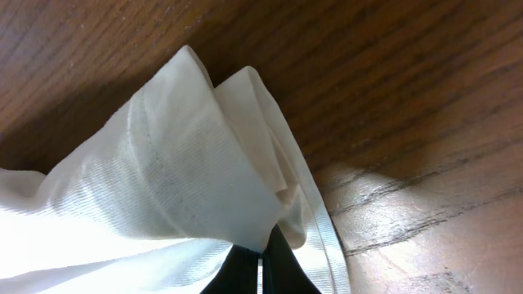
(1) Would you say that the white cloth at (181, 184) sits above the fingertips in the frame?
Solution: Yes.
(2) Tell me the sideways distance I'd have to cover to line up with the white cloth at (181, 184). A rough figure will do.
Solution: 2 centimeters to the left to line up with the white cloth at (181, 184).
